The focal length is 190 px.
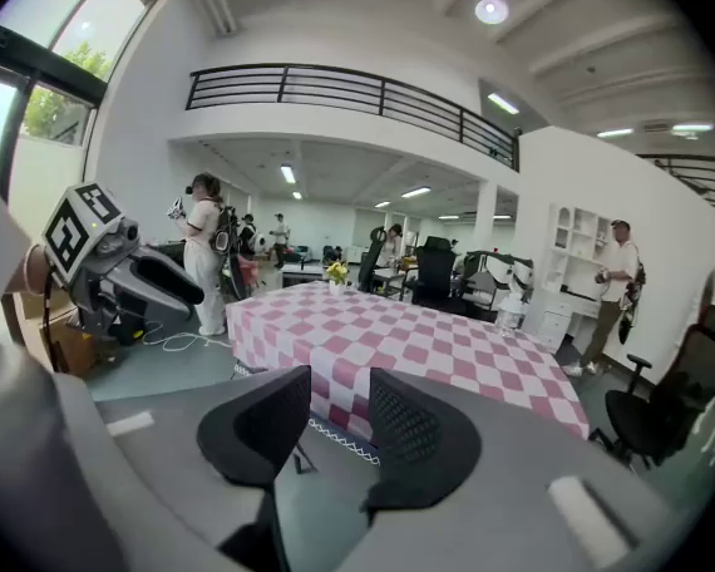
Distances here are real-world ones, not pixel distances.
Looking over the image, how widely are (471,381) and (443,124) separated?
3.867 metres

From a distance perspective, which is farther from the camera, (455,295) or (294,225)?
(294,225)

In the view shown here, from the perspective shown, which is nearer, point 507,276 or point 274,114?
point 274,114

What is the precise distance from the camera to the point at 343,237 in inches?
241.52

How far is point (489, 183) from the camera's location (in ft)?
9.093

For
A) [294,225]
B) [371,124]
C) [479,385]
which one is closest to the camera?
[479,385]

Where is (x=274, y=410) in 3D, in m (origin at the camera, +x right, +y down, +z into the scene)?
(-0.037, 0.057, 0.072)

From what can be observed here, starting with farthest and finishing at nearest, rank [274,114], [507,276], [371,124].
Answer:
[507,276] > [371,124] > [274,114]

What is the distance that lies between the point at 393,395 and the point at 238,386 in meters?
0.071

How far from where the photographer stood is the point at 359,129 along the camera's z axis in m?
2.154

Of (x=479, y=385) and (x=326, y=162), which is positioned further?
(x=326, y=162)

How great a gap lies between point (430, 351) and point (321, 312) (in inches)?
16.01

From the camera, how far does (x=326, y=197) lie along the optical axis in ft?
19.069

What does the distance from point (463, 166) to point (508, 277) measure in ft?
6.254

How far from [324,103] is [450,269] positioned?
9.780 feet

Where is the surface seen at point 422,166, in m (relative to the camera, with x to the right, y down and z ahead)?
(1.313, -2.345, 3.266)

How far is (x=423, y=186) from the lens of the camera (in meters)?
3.903

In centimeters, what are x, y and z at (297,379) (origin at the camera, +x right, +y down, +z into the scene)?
(-3.1, 5.1, 9.3)

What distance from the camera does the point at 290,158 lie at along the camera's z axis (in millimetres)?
3290

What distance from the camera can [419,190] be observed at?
13.227ft

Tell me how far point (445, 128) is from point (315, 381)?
13.059ft

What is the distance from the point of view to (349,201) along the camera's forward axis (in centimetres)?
577.3

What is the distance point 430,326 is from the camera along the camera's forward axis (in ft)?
2.292
